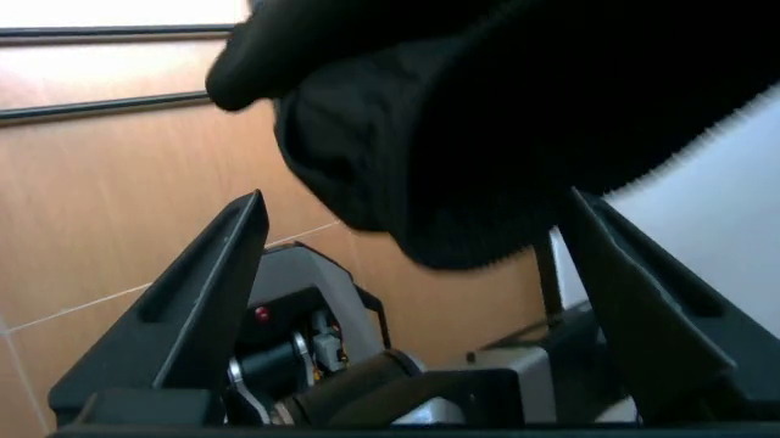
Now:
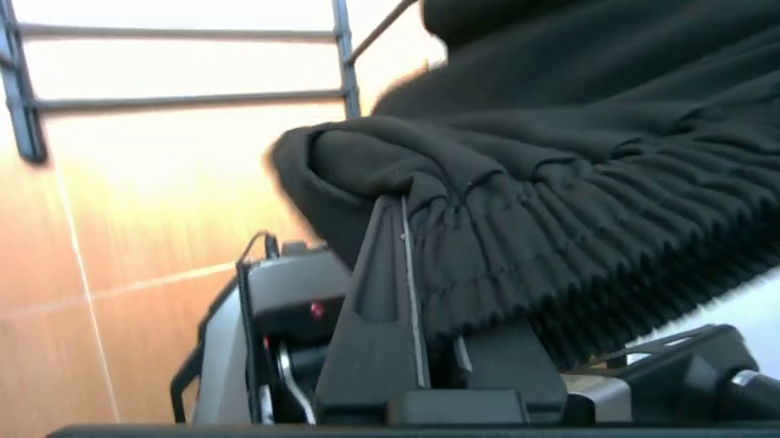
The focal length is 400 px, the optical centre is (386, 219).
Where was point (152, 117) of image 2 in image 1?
[57, 130]
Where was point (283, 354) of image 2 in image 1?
[232, 361]
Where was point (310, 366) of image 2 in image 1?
[262, 370]
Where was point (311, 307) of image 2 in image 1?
[256, 311]
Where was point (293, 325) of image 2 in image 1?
[240, 331]
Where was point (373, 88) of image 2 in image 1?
hidden
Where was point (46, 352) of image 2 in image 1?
out of view
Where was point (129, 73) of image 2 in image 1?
[21, 83]
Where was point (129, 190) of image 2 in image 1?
[40, 212]
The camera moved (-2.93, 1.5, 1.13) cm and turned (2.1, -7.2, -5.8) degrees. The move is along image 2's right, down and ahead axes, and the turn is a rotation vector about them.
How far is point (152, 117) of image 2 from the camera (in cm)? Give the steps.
Same point in image 1: (57, 130)
Lens distortion: small
Without the rotation = (57, 130) rotated by (-2.1, 7.2, 5.8) degrees = (145, 125)
Disparity in y = 125 - 117 = 8 px, too small to triangulate
Depth ~ 96.3 cm
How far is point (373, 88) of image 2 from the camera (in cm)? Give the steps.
Same point in image 1: hidden, so can't triangulate
Depth ~ 118.0 cm
